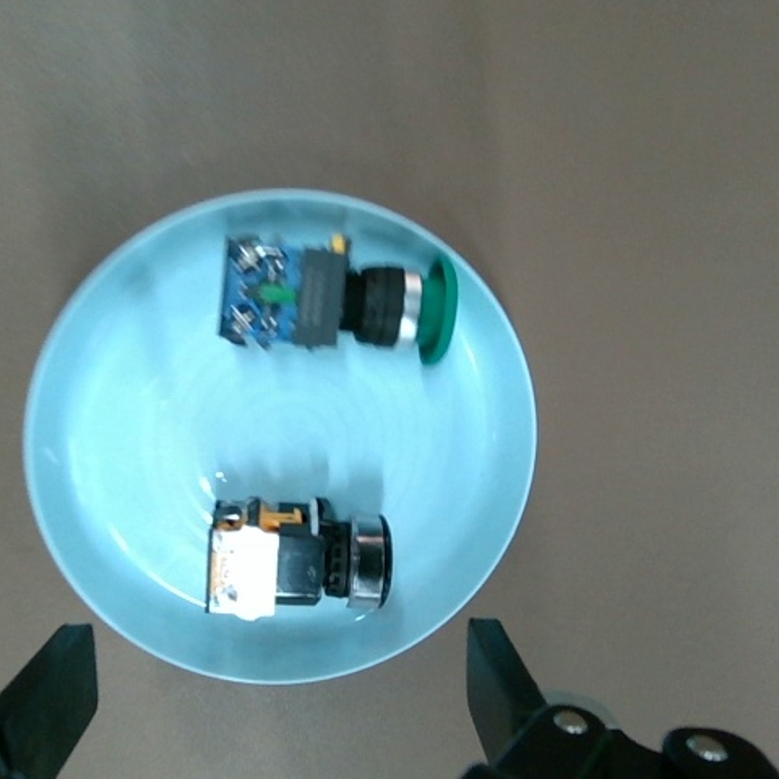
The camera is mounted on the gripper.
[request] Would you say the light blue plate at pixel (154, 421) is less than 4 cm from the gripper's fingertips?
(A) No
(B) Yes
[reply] (A) No
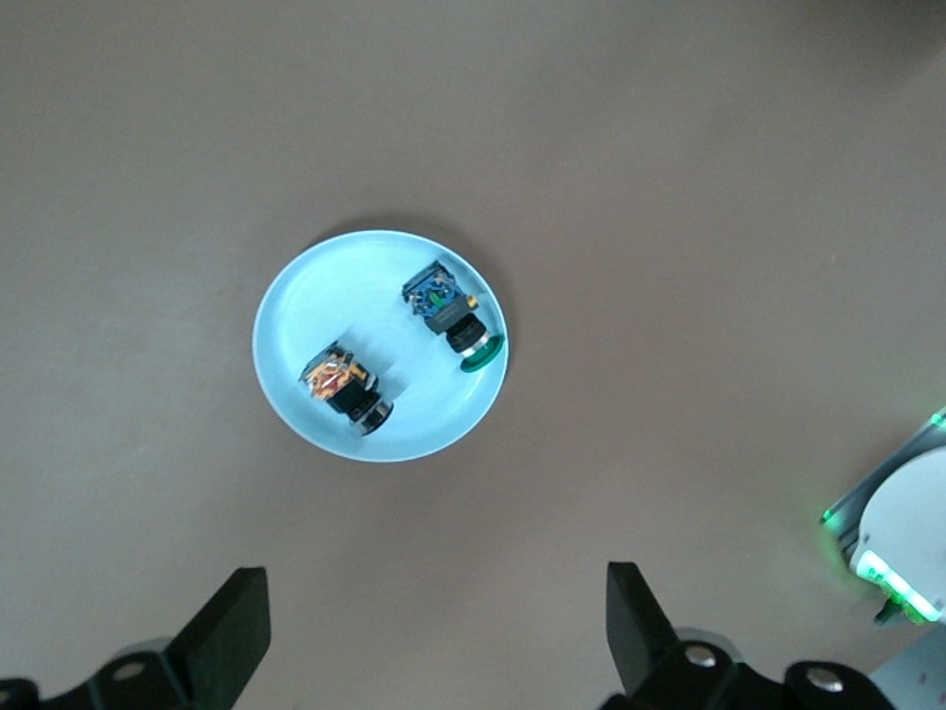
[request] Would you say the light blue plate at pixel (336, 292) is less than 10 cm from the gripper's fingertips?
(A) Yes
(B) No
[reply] (B) No
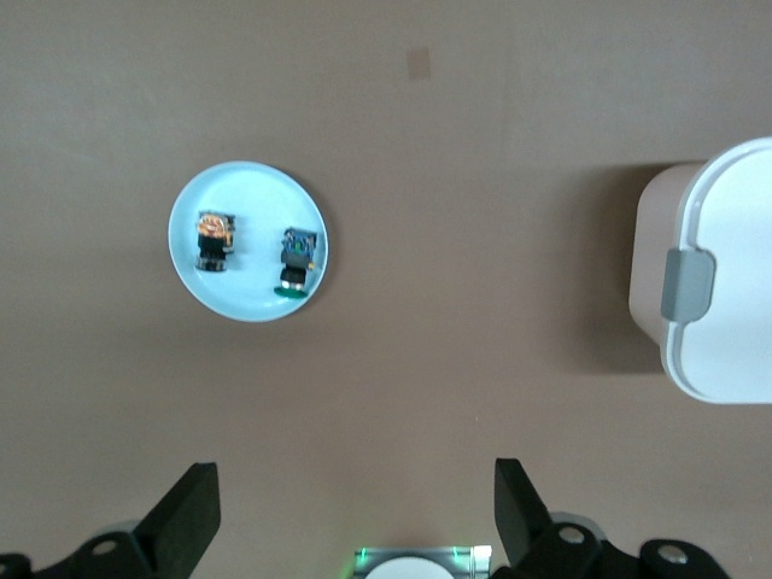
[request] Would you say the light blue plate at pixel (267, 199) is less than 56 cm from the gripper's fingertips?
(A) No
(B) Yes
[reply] (B) Yes
